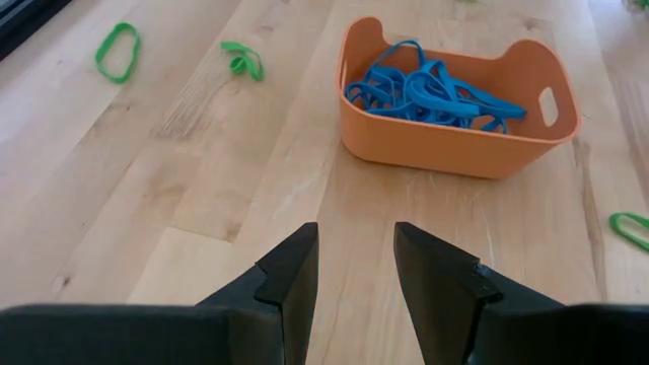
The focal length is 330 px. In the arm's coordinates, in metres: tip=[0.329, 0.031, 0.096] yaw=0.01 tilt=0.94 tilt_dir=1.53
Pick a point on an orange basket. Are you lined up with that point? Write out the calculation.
Orange basket: pixel (386, 140)
Where the gripper would land, going straight down: (332, 313)
Error right in the picture ≈ 0.033 m
Error up in the picture ≈ 0.100 m
Picture right, in the arm's axes = (cos(yaw), sin(yaw)) = (cos(0.01), sin(0.01)) = (1.000, 0.010)
Picture up, in the arm's axes = (-sin(yaw), cos(yaw)) = (-0.010, 1.000)
Move = error right × picture right + error up × picture up = 0.033 × (1.000, 0.010) + 0.100 × (-0.010, 1.000) = (0.032, 0.100) m
New position = tip + move = (0.329, 0.031) + (0.032, 0.100) = (0.361, 0.131) m
Distance to move = √(0.032² + 0.100²) = 0.105 m
Lined up (within 0.02 m)? 0.105 ≥ 0.02, so no
